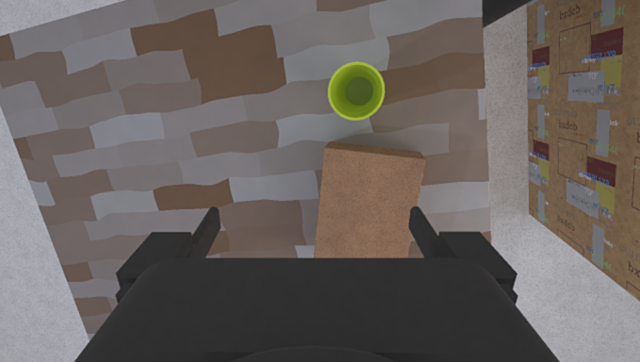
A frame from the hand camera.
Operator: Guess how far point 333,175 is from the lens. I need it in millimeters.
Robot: Approximately 457 mm.
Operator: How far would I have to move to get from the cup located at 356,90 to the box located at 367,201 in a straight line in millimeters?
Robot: Approximately 162 mm.
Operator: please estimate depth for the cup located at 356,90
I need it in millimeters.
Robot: Approximately 472 mm.
